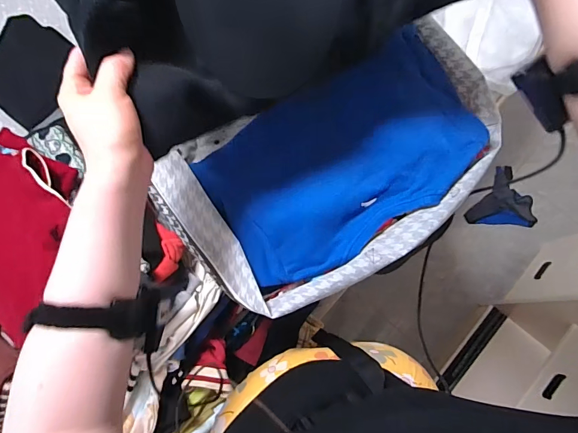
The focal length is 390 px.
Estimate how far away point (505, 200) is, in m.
1.585
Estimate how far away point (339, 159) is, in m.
0.518
